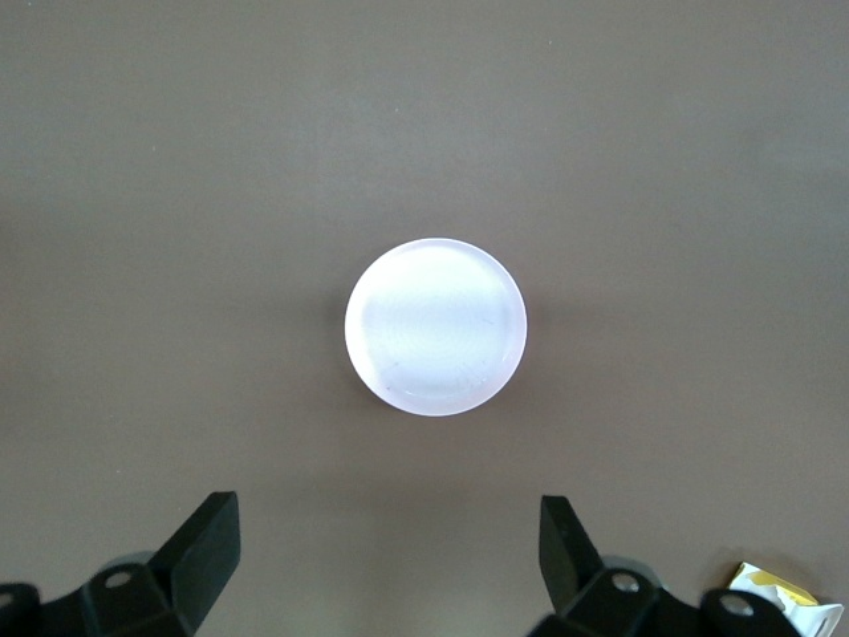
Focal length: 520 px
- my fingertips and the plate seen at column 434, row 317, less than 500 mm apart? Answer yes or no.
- Yes.
